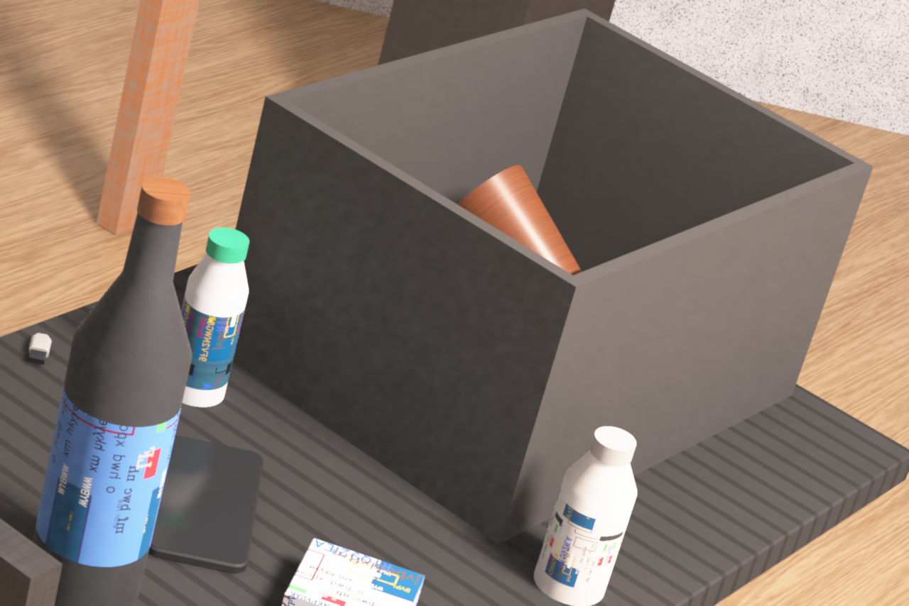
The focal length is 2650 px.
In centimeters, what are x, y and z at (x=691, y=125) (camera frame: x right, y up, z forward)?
(19.7, 14.8, 219.9)

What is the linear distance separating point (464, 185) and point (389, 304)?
1.026ft

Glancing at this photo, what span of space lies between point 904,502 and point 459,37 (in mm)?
914

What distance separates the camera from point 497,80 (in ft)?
7.146

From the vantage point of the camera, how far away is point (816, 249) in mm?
2104

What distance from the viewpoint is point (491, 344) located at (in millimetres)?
1877

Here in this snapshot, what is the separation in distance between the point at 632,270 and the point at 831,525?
35.2 cm

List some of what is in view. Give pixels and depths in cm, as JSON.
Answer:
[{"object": "bottle", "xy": [589, 521], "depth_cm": 184.2}]

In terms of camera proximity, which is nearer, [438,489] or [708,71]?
[438,489]

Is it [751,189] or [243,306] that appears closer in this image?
[243,306]

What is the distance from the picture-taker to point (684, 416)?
6.780 ft

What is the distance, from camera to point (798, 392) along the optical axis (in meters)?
2.223

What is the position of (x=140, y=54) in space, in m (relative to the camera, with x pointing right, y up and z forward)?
(-0.424, 0.336, 3.578)

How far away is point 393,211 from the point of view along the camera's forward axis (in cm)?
190.4

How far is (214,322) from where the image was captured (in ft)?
6.388

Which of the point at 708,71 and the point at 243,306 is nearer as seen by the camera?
the point at 243,306

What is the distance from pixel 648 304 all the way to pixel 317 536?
292mm

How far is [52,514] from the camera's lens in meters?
1.710
